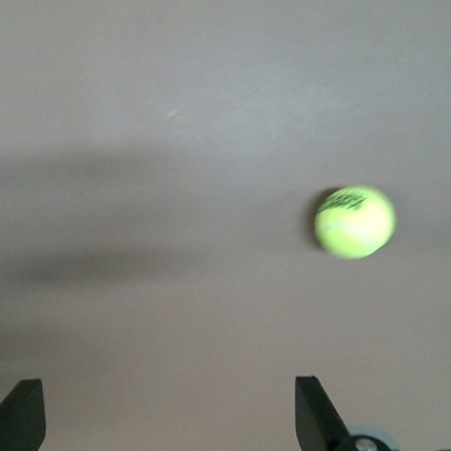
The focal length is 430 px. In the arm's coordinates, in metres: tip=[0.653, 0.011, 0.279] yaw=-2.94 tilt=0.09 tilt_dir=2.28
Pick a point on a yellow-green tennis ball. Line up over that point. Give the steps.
Yellow-green tennis ball: at (354, 224)
Spot straight below the gripper: (173, 237)
Offset right in the picture ≈ 0.164 m
Offset up in the picture ≈ 0.019 m
Picture right, in the arm's axes = (cos(yaw), sin(yaw)) = (cos(-2.94), sin(-2.94)) = (-0.980, -0.200)
Picture up, in the arm's axes = (-sin(yaw), cos(yaw)) = (0.200, -0.980)
Move = offset right · picture right + offset up · picture up = 0.164 · (-0.980, -0.200) + 0.019 · (0.200, -0.980) = (-0.157, -0.051) m
New position = tip + move = (0.653, 0.011) + (-0.157, -0.051) = (0.496, -0.040) m
Distance to move = √((-0.157)² + (-0.051)²) = 0.165 m
Lined up before moving (within 0.02 m)? 0.165 ≥ 0.02, so no
